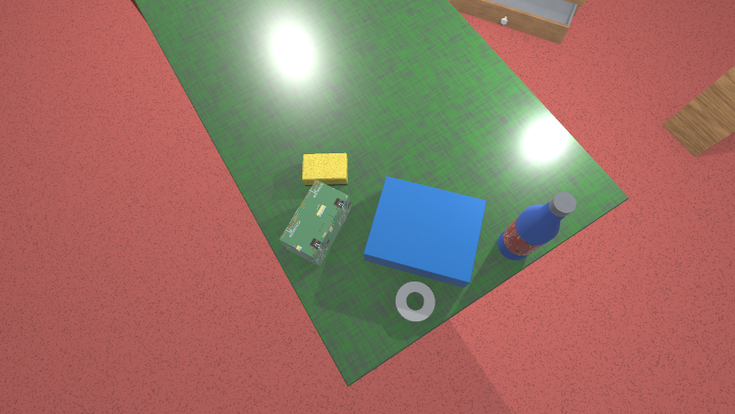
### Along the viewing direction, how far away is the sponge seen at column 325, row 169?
799 mm

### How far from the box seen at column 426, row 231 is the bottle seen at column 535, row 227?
186 mm

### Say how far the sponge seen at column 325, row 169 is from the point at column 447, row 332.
834 mm

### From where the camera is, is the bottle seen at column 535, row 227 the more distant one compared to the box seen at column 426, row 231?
No

